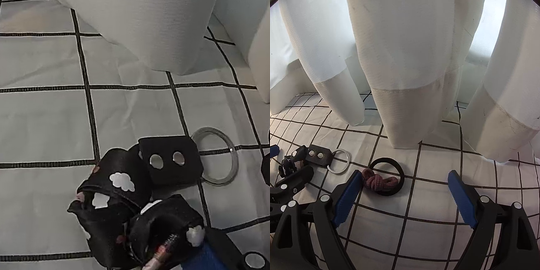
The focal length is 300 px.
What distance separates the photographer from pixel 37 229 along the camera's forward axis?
0.106m

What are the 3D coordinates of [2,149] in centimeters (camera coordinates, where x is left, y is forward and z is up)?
(5.5, 11.7, -0.7)

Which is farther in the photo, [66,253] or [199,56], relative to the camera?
[199,56]

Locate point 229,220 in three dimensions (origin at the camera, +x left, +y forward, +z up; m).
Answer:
(-0.046, 0.131, -0.039)

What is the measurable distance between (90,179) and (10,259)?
43 millimetres

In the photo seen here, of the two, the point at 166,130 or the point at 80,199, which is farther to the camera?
the point at 166,130

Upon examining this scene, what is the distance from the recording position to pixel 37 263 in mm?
100

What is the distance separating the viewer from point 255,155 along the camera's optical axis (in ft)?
0.502

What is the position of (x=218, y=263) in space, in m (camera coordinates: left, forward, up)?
(-0.027, 0.081, -0.037)

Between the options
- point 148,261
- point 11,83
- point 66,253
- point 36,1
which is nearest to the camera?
point 148,261

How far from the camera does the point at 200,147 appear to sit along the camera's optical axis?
0.476ft

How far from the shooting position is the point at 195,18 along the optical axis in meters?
0.131

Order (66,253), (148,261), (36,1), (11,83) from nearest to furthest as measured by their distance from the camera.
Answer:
(148,261) < (66,253) < (11,83) < (36,1)

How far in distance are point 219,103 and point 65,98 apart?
8.4cm

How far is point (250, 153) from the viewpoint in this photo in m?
0.152

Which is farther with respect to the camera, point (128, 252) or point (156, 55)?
point (156, 55)

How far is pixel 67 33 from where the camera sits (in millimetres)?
159

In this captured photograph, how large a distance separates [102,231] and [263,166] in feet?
0.316

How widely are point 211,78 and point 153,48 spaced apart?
1.73 inches

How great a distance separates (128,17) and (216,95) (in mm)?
66

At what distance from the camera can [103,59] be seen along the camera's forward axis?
15.6 cm

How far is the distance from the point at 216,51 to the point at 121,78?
0.072m

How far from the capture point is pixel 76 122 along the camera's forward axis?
133mm
